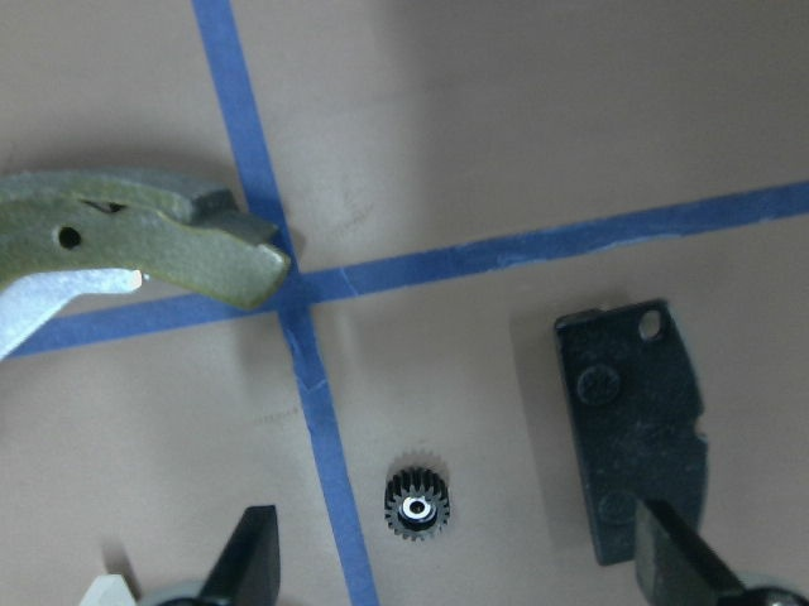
Q1. Does the small black toothed bearing gear measure less than 1 centimetre from side to side?
1: No 2: Yes
A1. 1

